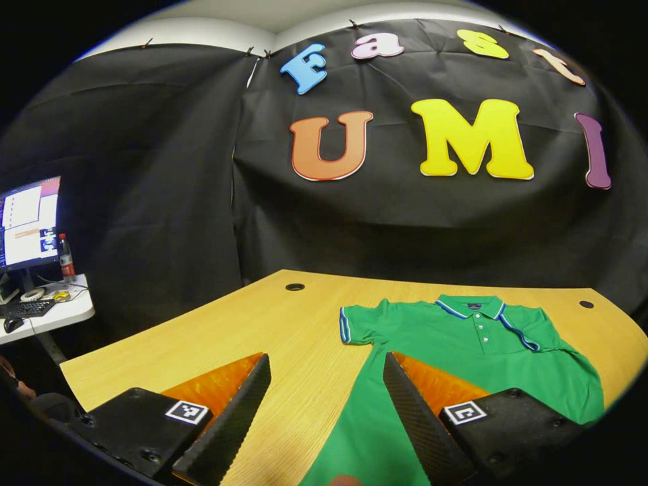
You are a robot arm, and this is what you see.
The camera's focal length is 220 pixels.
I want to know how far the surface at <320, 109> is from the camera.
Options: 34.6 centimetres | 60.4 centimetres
60.4 centimetres
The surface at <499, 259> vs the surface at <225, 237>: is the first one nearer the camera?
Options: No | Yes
Yes
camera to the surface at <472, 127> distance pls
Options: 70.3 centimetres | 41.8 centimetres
41.8 centimetres
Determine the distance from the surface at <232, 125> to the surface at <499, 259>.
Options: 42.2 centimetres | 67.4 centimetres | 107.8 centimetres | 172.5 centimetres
107.8 centimetres
